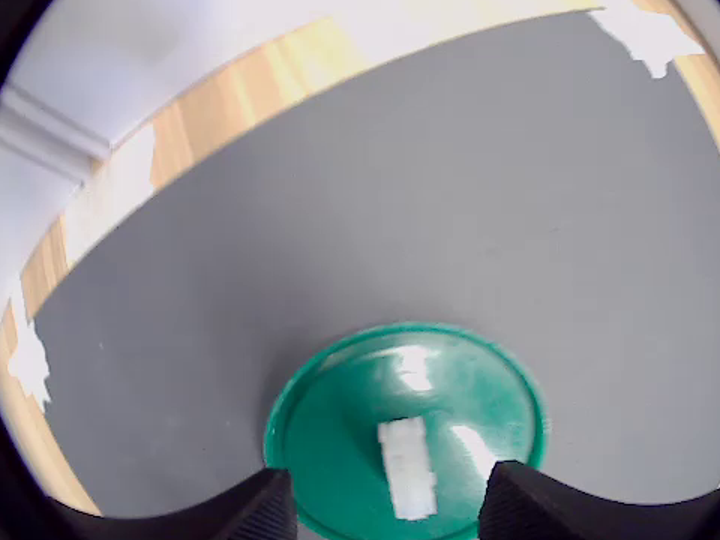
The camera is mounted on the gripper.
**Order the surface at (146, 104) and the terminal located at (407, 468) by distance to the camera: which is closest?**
terminal located at (407, 468)

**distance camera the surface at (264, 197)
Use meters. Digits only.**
0.127

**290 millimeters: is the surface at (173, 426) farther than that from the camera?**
Nope

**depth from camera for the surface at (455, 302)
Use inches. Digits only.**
4.8

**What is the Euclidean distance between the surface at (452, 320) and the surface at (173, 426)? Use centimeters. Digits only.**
10.4

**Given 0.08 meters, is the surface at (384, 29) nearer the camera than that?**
Nope

